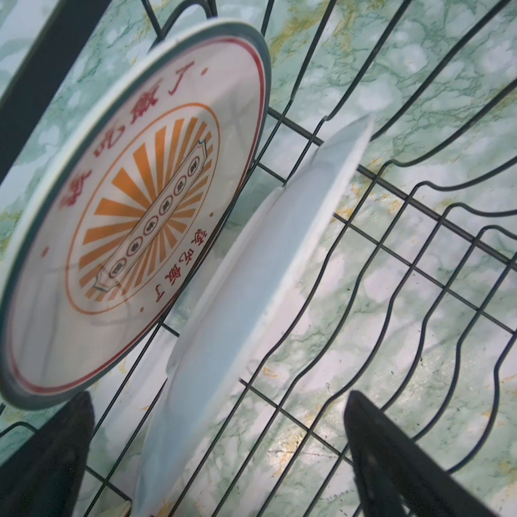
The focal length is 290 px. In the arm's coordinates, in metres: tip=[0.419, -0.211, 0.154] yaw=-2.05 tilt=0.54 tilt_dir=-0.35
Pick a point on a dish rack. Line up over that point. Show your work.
Dish rack: pixel (73, 18)
Spot straight below the gripper: (214, 407)
Gap right in the image ≈ -0.045 m
Gap up in the image ≈ 0.116 m
Image right, in the arm's axes = (cos(yaw), sin(yaw)) = (cos(-2.05), sin(-2.05)) = (-0.461, -0.887)
Image up, in the arm's axes = (-sin(yaw), cos(yaw)) = (0.887, -0.461)
Move = gap right × image right + gap up × image up = -0.045 × (-0.461, -0.887) + 0.116 × (0.887, -0.461) = (0.124, -0.014) m
Target = tip + move = (0.419, -0.211) + (0.124, -0.014) = (0.543, -0.225) m
Length of the move = √(0.124² + (-0.014)²) = 0.125 m
Lined up to begin with (within 0.02 m)? 0.125 ≥ 0.02, so no
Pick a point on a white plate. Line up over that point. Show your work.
White plate: pixel (142, 182)
Spot straight below the gripper: (214, 407)
Gap right in the image ≈ -0.030 m
Gap up in the image ≈ 0.075 m
Image right, in the arm's axes = (cos(yaw), sin(yaw)) = (cos(-2.05), sin(-2.05)) = (-0.461, -0.887)
Image up, in the arm's axes = (-sin(yaw), cos(yaw)) = (0.887, -0.461)
Move = gap right × image right + gap up × image up = -0.030 × (-0.461, -0.887) + 0.075 × (0.887, -0.461) = (0.080, -0.008) m
Target = tip + move = (0.419, -0.211) + (0.080, -0.008) = (0.499, -0.219) m
Length of the move = √(0.080² + (-0.008)²) = 0.080 m
Lined up to begin with (within 0.02 m)? 0.080 ≥ 0.02, so no
